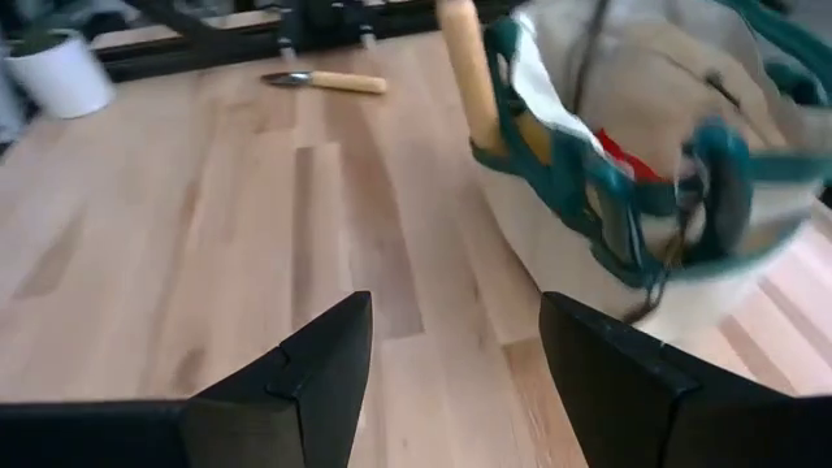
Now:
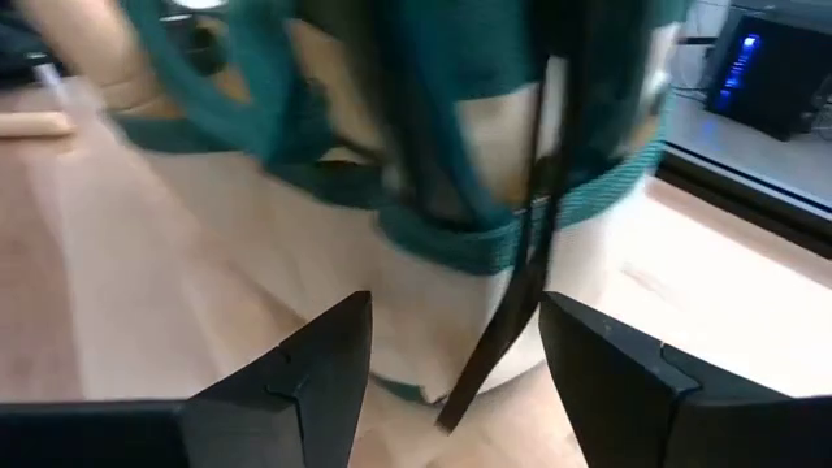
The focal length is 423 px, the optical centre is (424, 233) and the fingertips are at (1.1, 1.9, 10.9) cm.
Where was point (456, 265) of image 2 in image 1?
[622, 280]
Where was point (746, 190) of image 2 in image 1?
out of view
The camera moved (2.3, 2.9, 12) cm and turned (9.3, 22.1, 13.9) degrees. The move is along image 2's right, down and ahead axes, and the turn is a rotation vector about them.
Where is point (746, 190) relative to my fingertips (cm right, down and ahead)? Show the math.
Same point in image 1: out of view, so can't triangulate
Depth ≈ 24.0 cm
Right of the camera ≈ 18.5 cm
Down from the camera ≈ -2.5 cm
From the fingertips = (right, down, depth) - fingertips = (18.5, -2.5, 24.0) - (1.1, 1.9, 10.9) = (17.4, -4.4, 13.1) cm
If I closed now, would that point be between the fingertips? no
